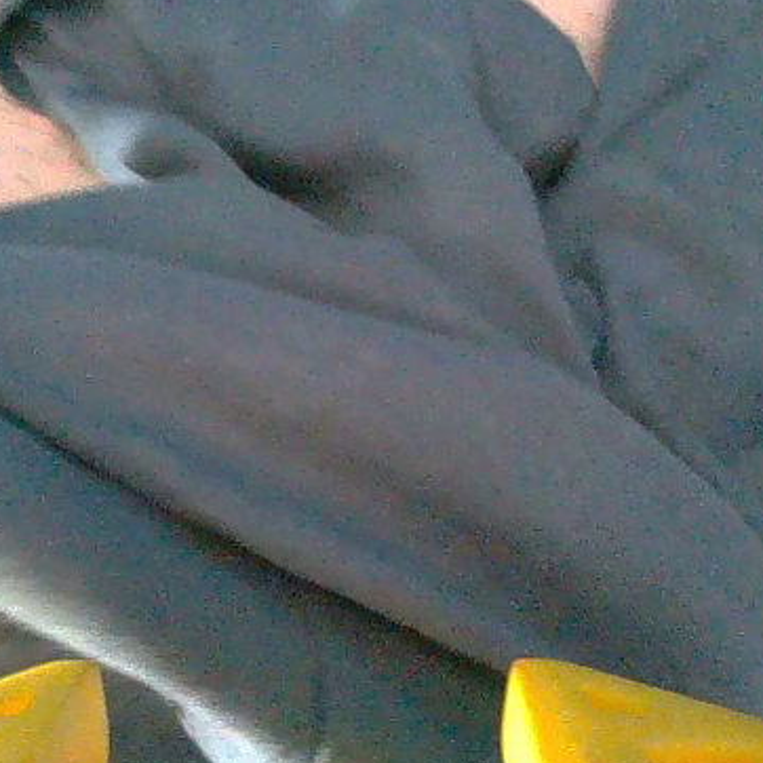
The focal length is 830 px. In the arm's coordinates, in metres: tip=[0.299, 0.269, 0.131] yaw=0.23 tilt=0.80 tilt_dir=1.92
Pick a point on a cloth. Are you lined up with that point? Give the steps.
Cloth: at (441, 361)
Spot straight below the gripper: (310, 701)
Error right in the picture ≈ 0.018 m
Error up in the picture ≈ 0.044 m
Picture right, in the arm's axes = (cos(yaw), sin(yaw)) = (cos(0.23), sin(0.23)) = (0.974, 0.228)
Picture up, in the arm's axes = (-sin(yaw), cos(yaw)) = (-0.228, 0.974)
Move = error right × picture right + error up × picture up = 0.018 × (0.974, 0.228) + 0.044 × (-0.228, 0.974) = (0.007, 0.047) m
New position = tip + move = (0.299, 0.269) + (0.007, 0.047) = (0.306, 0.316) m
Length of the move = √(0.007² + 0.047²) = 0.048 m
Lined up (within 0.02 m)? 0.048 ≥ 0.02, so no
